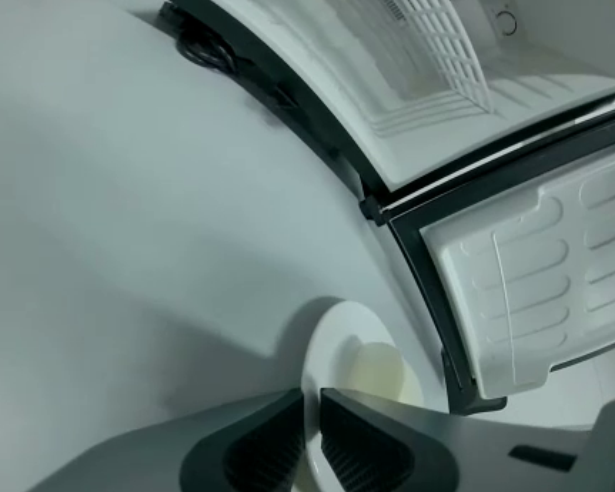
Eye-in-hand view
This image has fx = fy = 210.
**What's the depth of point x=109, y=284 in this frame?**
7.3 centimetres

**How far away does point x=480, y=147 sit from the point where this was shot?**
22.3 centimetres

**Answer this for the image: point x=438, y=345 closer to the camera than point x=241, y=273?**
no

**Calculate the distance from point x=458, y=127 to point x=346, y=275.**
26.3 centimetres

